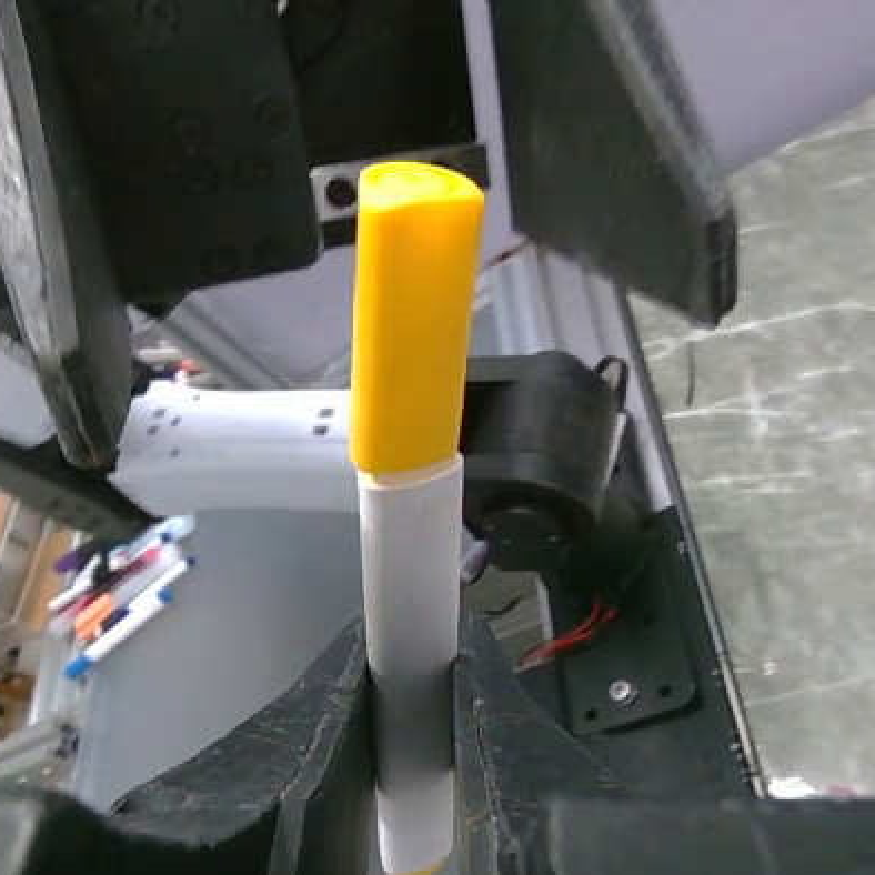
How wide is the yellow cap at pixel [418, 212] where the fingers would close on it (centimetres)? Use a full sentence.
From the image, the width of the yellow cap at pixel [418, 212] is estimated at 1.1 cm.

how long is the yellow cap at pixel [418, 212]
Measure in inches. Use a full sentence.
A ruler laid along the yellow cap at pixel [418, 212] would read about 1.2 in.

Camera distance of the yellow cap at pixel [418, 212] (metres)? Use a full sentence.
The range from the camera to the yellow cap at pixel [418, 212] is 0.078 m.

